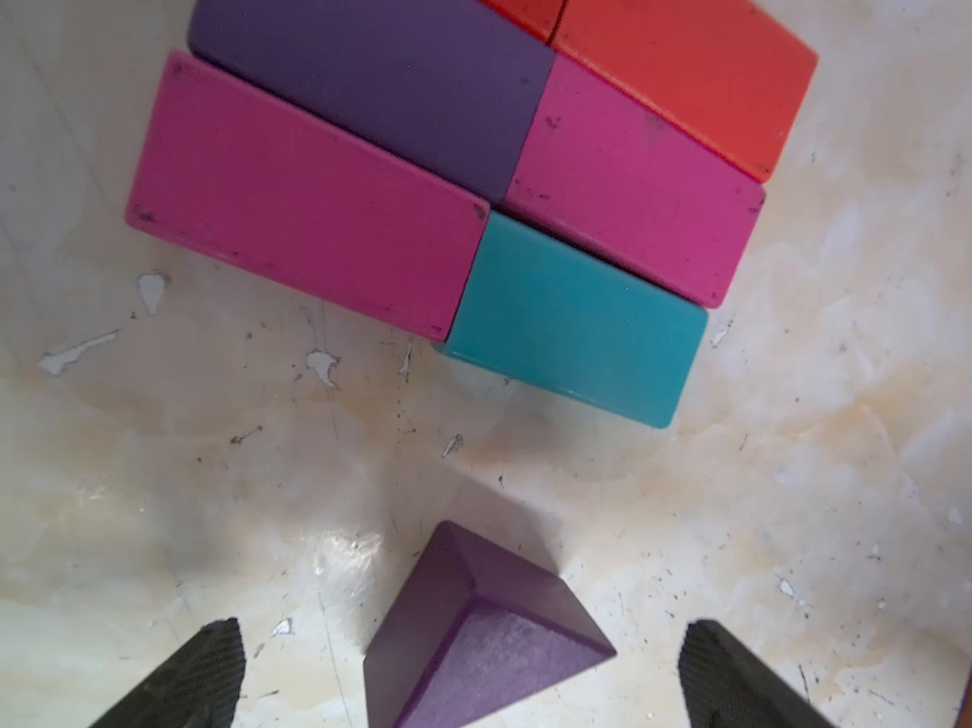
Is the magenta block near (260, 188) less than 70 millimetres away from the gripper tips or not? nope
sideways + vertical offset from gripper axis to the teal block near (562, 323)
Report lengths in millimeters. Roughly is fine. right 23 and up 51
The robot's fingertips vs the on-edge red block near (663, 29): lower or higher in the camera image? lower
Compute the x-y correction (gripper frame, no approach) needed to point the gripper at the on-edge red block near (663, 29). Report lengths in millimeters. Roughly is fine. right 43 and up 103
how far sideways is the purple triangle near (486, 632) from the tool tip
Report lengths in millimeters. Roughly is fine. right 6
